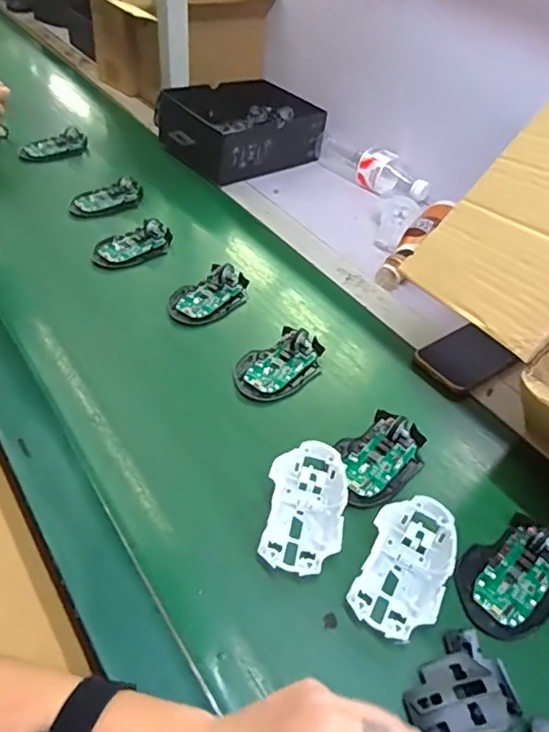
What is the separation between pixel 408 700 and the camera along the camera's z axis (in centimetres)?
39.3

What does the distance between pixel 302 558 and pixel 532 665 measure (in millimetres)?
190

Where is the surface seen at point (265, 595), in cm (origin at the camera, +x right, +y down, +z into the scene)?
(-0.7, 18.4, 44.4)

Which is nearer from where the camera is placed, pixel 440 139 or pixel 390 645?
pixel 390 645

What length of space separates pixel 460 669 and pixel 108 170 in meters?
0.903

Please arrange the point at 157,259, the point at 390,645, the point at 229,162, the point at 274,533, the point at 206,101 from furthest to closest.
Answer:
the point at 206,101 > the point at 229,162 > the point at 157,259 > the point at 274,533 > the point at 390,645

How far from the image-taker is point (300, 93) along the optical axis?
1010 mm

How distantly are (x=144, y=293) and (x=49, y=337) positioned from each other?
0.131 metres

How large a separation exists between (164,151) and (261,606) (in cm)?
76.7

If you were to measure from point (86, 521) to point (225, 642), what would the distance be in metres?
0.159

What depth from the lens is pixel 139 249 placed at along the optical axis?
760mm

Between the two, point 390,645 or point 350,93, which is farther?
point 350,93

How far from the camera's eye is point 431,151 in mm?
905

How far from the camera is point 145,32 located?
1.023 m

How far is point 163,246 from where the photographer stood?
774 mm

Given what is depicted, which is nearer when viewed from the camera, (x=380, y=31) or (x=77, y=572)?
(x=77, y=572)

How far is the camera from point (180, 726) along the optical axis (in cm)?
28.7

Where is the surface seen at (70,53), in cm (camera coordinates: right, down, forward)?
(-47.5, -72.7, 128.9)

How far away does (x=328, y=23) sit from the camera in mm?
928

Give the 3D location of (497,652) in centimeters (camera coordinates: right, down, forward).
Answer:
(17.2, 22.1, 42.8)

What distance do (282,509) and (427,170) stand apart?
26.20 inches

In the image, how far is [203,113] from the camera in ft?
3.334

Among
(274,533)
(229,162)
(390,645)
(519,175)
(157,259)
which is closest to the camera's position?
(390,645)
